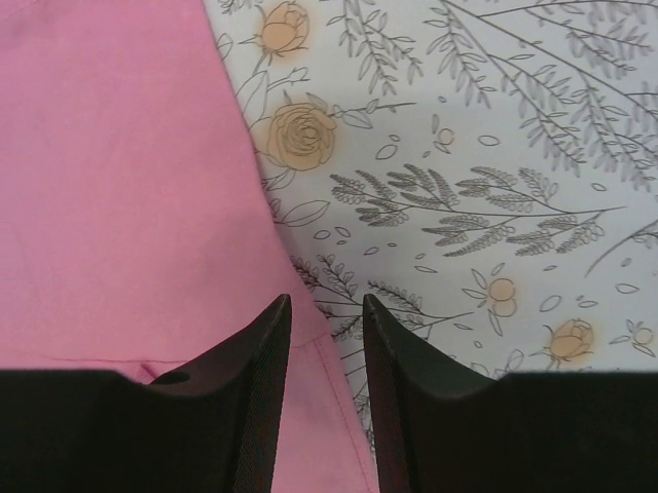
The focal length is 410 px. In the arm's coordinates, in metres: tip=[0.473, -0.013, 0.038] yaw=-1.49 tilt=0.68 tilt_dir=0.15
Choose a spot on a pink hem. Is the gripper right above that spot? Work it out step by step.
Pink hem: at (343, 396)
Going straight down, the gripper lands at: (329, 285)
Error right in the image ≈ 0.007 m
Error up in the image ≈ -0.054 m
Image right, in the arm's axes = (cos(yaw), sin(yaw)) = (cos(-1.49), sin(-1.49)) = (0.081, -0.997)
Image up, in the arm's axes = (-sin(yaw), cos(yaw)) = (0.997, 0.081)
Move = error right × image right + error up × image up = 0.007 × (0.081, -0.997) + (-0.054) × (0.997, 0.081) = (-0.053, -0.011) m
Target = tip + move = (0.473, -0.013) + (-0.053, -0.011) = (0.420, -0.024) m
Distance to move = √((-0.053)² + (-0.011)²) = 0.054 m
Lined up (within 0.02 m)? 0.054 ≥ 0.02, so no
